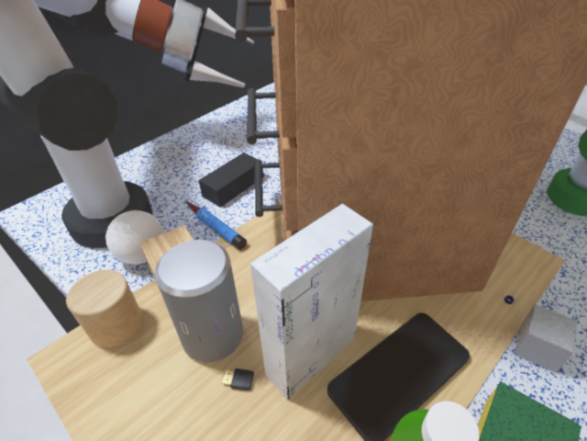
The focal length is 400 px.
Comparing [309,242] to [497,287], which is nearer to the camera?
[309,242]

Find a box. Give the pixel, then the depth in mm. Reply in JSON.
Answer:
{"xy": [228, 180], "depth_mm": 601}

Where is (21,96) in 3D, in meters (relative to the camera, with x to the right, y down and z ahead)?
(-0.273, -0.125, 0.424)

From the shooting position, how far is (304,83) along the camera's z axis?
0.944ft

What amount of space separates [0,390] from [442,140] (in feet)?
4.420

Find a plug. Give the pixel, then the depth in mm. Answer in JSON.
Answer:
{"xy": [238, 378], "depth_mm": 406}

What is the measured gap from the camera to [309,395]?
0.399 m

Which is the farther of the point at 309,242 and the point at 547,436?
the point at 547,436

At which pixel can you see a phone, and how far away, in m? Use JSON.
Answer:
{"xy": [396, 377], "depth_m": 0.400}

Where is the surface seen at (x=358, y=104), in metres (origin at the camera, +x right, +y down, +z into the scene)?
(0.049, -0.087, 0.302)

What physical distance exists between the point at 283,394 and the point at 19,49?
0.408m

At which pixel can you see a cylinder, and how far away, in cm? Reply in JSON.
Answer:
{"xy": [105, 308], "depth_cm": 40.4}

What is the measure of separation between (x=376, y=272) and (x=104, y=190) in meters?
0.350

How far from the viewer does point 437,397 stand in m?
0.393

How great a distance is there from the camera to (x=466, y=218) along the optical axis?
39.4 centimetres

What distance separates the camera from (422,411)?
10.83 inches

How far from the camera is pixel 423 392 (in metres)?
0.388

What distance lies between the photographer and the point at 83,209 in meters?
0.535

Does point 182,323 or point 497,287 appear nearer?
point 182,323

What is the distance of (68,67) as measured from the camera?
43.2 cm

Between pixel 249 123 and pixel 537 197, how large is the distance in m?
0.465
